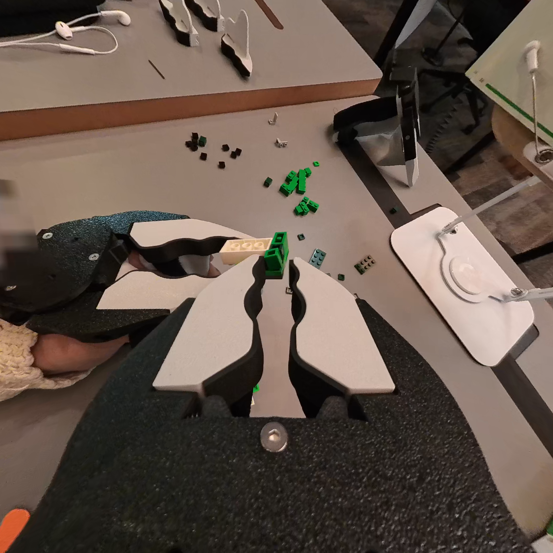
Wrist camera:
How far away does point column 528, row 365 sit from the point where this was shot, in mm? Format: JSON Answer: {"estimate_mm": 331}
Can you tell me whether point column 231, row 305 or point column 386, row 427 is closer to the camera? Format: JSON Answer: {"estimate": "point column 386, row 427"}
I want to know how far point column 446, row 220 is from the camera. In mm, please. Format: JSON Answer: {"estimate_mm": 394}
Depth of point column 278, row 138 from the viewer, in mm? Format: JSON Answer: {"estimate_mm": 365}
